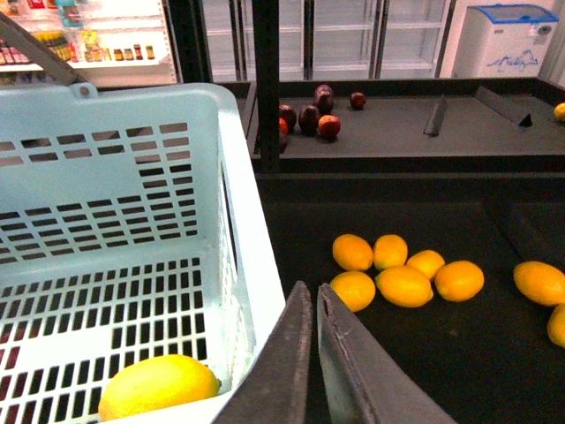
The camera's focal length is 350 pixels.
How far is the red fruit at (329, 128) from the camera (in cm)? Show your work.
Real size ≈ 7.7 cm
Opposite edges: (329, 115), (329, 138)
Size in the image = 138 - 115 = 23 px
Distance from the camera = focal length · real size / size in the image = 350 · 7.7 / 23 = 117.2 cm
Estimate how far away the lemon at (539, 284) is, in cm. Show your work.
Real size ≈ 7.3 cm
Opposite edges: (539, 261), (539, 303)
Size in the image = 303 - 261 = 42 px
Distance from the camera = focal length · real size / size in the image = 350 · 7.3 / 42 = 60.8 cm
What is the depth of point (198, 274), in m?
0.40
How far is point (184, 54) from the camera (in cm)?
71.9
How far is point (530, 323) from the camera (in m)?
0.56
